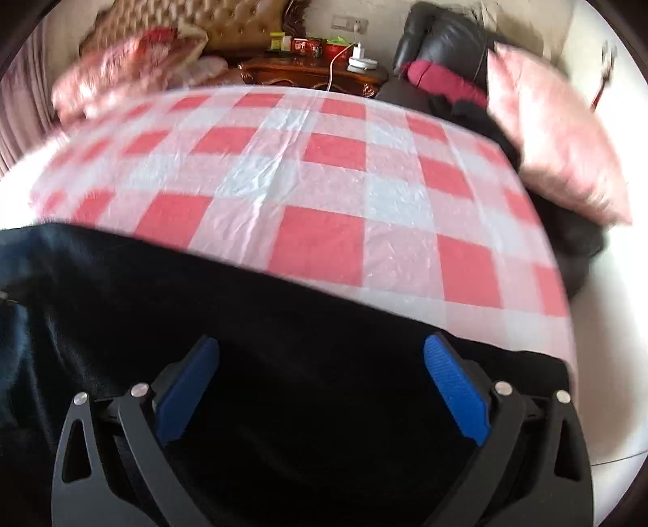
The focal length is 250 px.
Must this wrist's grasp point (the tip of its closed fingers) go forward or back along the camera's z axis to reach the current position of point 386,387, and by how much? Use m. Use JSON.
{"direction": "back", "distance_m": 0.027}

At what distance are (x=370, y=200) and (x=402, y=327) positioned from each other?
0.350 ft

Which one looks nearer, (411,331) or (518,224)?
(411,331)

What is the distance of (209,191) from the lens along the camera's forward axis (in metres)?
0.179

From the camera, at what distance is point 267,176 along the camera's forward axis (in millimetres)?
192

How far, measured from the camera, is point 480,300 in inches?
5.98

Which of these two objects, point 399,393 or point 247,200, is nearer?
point 399,393

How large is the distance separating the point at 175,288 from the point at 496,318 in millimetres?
208

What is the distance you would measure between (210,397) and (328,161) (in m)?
0.199

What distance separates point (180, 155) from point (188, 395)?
0.225 meters

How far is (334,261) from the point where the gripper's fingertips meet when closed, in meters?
0.048

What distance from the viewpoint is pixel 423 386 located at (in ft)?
0.336

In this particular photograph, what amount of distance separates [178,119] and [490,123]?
0.680 m

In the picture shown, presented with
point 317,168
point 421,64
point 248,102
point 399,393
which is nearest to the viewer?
point 399,393

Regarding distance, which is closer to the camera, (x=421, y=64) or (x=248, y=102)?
(x=248, y=102)

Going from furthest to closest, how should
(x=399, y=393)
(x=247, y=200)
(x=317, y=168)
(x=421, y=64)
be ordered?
(x=421, y=64), (x=317, y=168), (x=247, y=200), (x=399, y=393)

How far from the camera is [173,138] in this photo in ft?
0.728

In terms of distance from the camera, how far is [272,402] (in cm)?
9.6

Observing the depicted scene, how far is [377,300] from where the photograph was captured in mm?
145

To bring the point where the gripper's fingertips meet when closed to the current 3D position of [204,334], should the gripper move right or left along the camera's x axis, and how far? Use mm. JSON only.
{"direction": "left", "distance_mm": 59}

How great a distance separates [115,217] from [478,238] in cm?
31.4

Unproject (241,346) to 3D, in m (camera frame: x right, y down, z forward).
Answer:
(-0.038, 0.037, 0.108)

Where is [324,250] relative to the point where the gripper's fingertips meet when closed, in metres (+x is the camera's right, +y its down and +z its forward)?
(-0.001, -0.047, 0.031)

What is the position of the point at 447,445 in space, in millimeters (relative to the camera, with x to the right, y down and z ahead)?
(59, 86, 86)

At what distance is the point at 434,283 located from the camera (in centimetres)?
15.5

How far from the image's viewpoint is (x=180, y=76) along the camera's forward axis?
31.70 inches

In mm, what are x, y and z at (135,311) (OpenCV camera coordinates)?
(-104, 25, 108)
